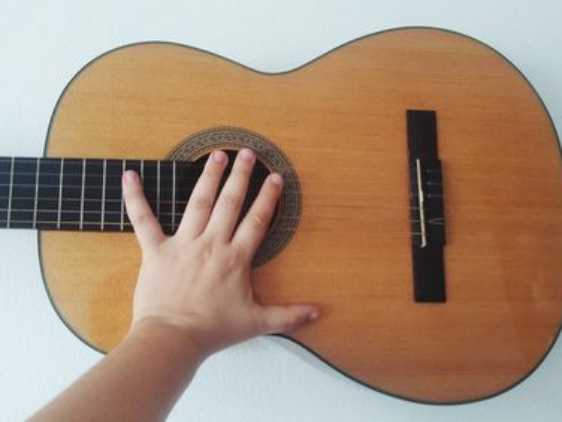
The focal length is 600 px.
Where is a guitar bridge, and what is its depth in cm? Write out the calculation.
Pixel: (426, 208)
Edges: (422, 111), (431, 301)
Apparent size = sqrt((431 - 422)^2 + (301 - 111)^2) = 190 px
Physical size ≈ 18.7 cm
Distance = focal length * physical size / apparent size = 600 * 18.7 / 190 = 59.1 cm
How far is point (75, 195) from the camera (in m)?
0.571
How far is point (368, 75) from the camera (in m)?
0.626
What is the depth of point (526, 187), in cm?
61.3
